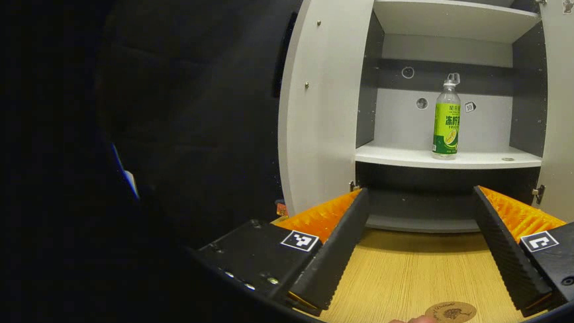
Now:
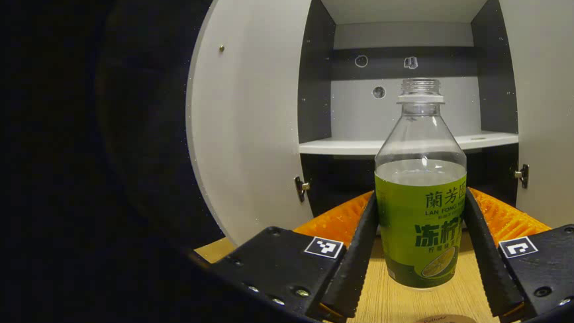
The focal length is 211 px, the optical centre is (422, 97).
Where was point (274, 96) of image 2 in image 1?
[341, 114]
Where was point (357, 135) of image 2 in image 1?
[398, 143]
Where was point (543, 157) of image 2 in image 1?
[558, 180]
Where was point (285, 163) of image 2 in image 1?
[345, 169]
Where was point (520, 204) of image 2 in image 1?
hidden
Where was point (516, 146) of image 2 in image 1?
[538, 169]
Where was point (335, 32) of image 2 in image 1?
[384, 41]
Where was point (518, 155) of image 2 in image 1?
[538, 177]
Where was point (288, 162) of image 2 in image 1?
[346, 168]
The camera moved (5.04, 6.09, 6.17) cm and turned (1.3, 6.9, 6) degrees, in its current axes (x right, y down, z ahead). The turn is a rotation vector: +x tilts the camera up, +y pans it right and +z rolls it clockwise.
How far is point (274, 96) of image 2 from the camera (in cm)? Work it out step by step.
Same point in image 1: (341, 114)
Lens distortion: too large to triangulate
Depth ≈ 27.0 cm
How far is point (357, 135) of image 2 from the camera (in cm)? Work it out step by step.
Same point in image 1: (398, 143)
Lens distortion: too large to triangulate
Depth ≈ 62.4 cm
